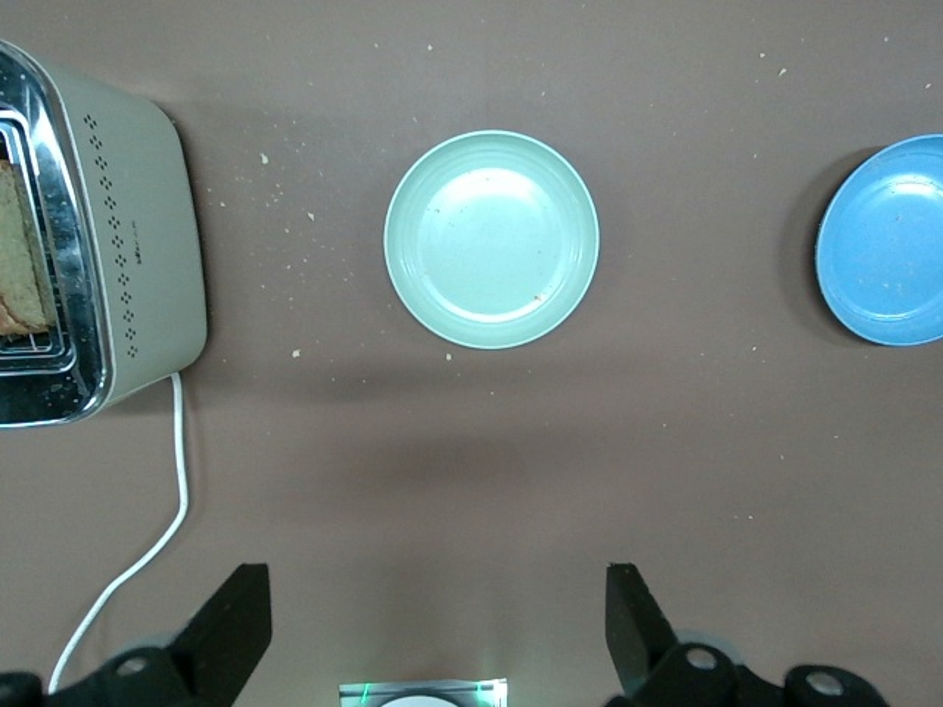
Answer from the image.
pale green plate (x, y) = [492, 237]
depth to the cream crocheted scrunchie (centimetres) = not found
